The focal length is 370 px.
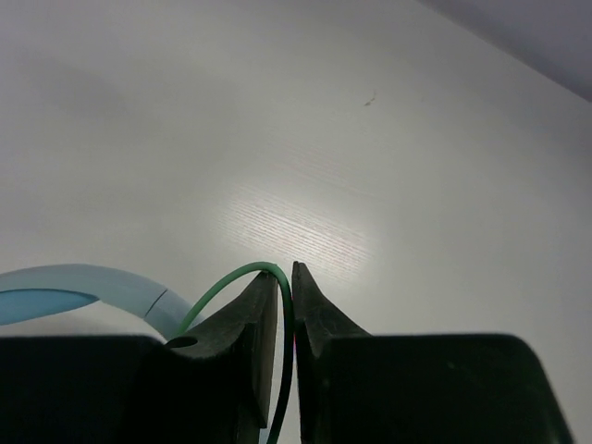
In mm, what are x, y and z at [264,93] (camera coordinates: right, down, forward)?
(-38, -147, 411)

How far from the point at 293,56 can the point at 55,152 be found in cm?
27.4

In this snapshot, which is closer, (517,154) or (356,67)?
(356,67)

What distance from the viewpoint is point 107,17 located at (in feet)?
1.230

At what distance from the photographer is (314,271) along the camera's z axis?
0.388 meters

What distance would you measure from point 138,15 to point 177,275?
0.279m

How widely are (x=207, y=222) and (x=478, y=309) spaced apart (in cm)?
33.6

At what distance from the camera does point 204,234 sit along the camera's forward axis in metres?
0.363

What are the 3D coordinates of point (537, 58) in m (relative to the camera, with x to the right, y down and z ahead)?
(0.366, -0.253, 0.550)

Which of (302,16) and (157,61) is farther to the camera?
(302,16)

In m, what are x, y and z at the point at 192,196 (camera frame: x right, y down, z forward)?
(-0.105, -0.028, 0.367)

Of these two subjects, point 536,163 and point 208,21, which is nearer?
point 208,21

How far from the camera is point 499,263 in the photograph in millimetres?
464

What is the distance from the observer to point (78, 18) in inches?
14.40

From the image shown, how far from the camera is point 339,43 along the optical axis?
1.495 ft

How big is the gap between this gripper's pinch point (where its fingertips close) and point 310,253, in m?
0.244

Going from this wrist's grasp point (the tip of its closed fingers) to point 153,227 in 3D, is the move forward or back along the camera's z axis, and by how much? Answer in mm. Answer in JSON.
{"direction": "forward", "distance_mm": 201}

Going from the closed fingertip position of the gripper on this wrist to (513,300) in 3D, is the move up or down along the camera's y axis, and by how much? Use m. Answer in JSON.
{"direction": "down", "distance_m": 0.077}

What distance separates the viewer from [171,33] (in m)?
0.392

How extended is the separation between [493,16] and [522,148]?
7.58 inches

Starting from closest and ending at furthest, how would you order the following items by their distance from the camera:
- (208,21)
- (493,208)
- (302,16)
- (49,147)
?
(49,147) < (208,21) < (302,16) < (493,208)

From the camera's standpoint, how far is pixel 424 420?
0.030 meters

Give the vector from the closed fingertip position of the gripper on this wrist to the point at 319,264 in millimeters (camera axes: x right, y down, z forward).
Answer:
(28, 23, 244)

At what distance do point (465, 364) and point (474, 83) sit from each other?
1.884 feet

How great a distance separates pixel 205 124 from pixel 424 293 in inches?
12.16

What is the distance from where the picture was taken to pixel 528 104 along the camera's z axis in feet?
1.762

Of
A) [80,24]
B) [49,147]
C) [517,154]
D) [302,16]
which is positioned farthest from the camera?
[517,154]
